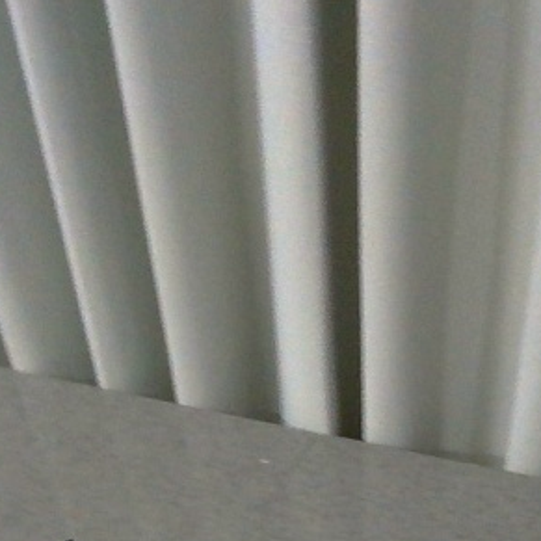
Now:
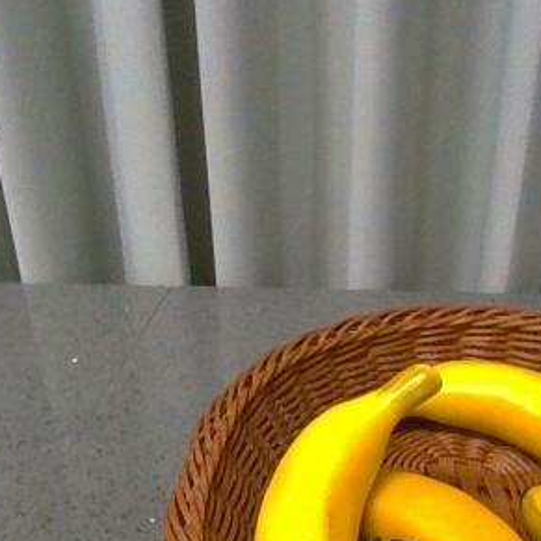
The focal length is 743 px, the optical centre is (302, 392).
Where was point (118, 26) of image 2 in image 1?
[282, 187]
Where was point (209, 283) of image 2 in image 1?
[357, 434]
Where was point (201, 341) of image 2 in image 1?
[326, 532]
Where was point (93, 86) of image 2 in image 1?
[259, 228]
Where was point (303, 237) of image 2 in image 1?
[466, 399]
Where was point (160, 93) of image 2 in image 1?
[320, 256]
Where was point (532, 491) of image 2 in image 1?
out of view
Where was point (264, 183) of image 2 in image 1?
[426, 347]
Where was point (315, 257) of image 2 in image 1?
[476, 421]
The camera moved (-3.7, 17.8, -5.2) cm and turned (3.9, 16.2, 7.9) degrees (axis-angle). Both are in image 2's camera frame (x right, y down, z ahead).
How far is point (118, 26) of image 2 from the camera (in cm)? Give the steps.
In image 1: (282, 187)
Lens distortion: small
With the camera's turn undone = (282, 187) rotated by (-3.9, -16.2, -7.9) degrees = (41, 251)
Disparity in y = 251 - 26 = 225 px
Pixels from centre = 251 - 392 = -141 px
Depth = (focal length * move down - pixels from centre * move ahead) / disparity = (743 * 17.8 - (-141) * (-5.2)) / 225 = (13225.4 - 733.2) / 225 = 12492.2 / 225 = 55.5 cm
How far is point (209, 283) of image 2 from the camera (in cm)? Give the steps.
In image 1: (357, 434)
Lens distortion: small
With the camera's turn undone = (357, 434) rotated by (-3.9, -16.2, -7.9) degrees = (154, 493)
Disparity in y = 493 - 283 = 210 px
Pixels from centre = 493 - 392 = 101 px
Depth = (focal length * move down - pixels from centre * move ahead) / disparity = (743 * 17.8 - 101 * (-5.2)) / 210 = (13225.4 - (-525.2)) / 210 = 13750.6 / 210 = 65.5 cm
